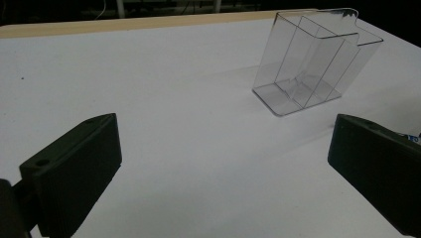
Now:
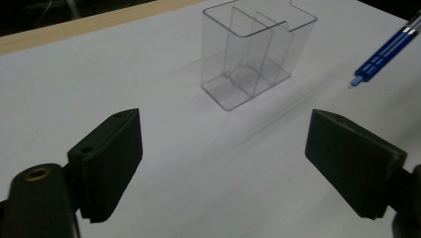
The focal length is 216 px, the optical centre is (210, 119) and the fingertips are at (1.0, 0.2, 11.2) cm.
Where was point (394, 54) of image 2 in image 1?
out of view
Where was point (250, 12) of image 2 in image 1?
[318, 23]
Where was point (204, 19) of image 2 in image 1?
[275, 20]
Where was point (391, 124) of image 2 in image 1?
out of view
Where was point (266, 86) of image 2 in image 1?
[317, 101]
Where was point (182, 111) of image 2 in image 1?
[231, 109]
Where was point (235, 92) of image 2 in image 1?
[287, 101]
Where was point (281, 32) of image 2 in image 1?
[350, 44]
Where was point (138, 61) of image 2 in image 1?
[191, 60]
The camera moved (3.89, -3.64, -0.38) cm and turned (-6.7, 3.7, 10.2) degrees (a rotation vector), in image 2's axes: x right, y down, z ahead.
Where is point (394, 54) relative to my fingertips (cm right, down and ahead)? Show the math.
Match in image 1: out of view, so can't triangulate
Depth by eye ≈ 15.1 cm
Right of the camera = (x - centre x) × depth / focal length = (394 - 210) × 15.1 / 216 = 12.9 cm
Down from the camera = (y - centre y) × depth / focal length = (54 - 119) × 15.1 / 216 = -4.5 cm
Offset = (right, down, depth) - fingertips = (12.9, -4.5, 15.1) - (1.0, 0.2, 11.2) = (11.9, -4.7, 3.9) cm
Between the fingers? no
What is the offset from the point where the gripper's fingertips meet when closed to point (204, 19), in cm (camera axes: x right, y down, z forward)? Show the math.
Match in image 1: (275, 20)
Lens distortion: small
Corrected for the turn = (275, 20) rotated by (6.7, -3.7, -10.2) degrees = (242, -20)
Shift in y = -20 - 19 = -39 px
Pixels from centre = -20 - 119 = -139 px
Depth = (focal length × move down - pixels from centre × move ahead) / shift = (216 × (-3.64) - (-139) × (-0.38)) / (-39) = (-786.24 - 52.82) / (-39) = -839.06 / (-39) = 21.5 cm
Right of the camera = (x - centre x) × depth / focal length = (204 - 210) × 21.5 / 216 = -0.6 cm
Down from the camera = (y - centre y) × depth / focal length = (19 - 119) × 21.5 / 216 = -10.0 cm
Offset = (right, down, depth) - fingertips = (-0.6, -10.0, 21.5) - (1.0, 0.2, 11.2) = (-1.6, -10.2, 10.3) cm
Between the fingers? no
